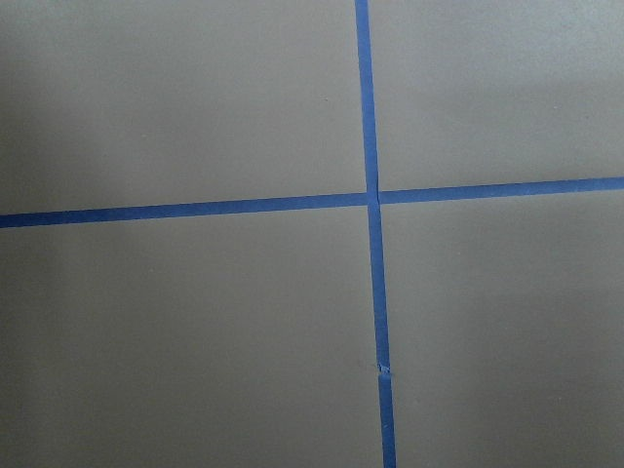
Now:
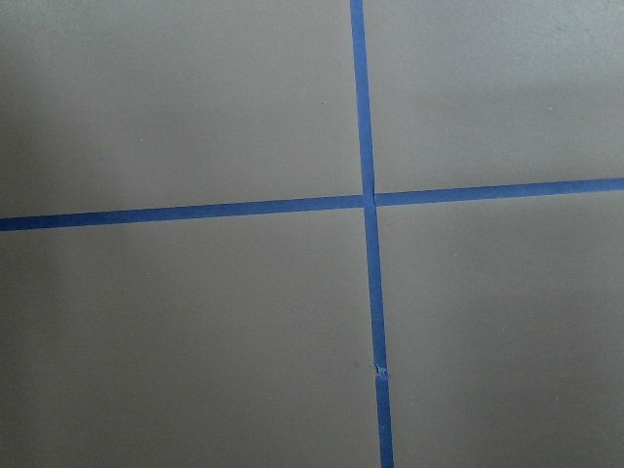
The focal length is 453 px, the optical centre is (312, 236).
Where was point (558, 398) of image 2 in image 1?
[561, 397]
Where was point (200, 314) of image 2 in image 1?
[202, 312]
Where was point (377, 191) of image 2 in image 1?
[381, 189]
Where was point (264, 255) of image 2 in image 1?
[267, 253]
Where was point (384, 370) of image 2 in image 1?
[387, 368]
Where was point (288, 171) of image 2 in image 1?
[291, 168]
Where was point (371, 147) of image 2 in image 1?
[376, 145]
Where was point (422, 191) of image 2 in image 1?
[426, 189]
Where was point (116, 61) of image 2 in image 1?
[118, 57]
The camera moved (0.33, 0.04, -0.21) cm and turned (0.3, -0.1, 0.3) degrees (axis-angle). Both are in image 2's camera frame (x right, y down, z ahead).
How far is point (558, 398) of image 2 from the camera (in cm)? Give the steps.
In image 1: (561, 397)
Lens distortion: small
Without the rotation = (561, 397) rotated by (-0.3, 0.1, -0.3) degrees = (563, 399)
Shift in x = 563 - 558 = 5 px, too small to triangulate
Depth ≈ 35.5 cm
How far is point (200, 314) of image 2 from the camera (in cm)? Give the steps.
In image 1: (202, 312)
Lens distortion: small
Without the rotation = (202, 312) rotated by (-0.3, 0.1, -0.3) degrees = (203, 315)
Shift in x = 203 - 200 = 3 px, too small to triangulate
Depth ≈ 35.4 cm
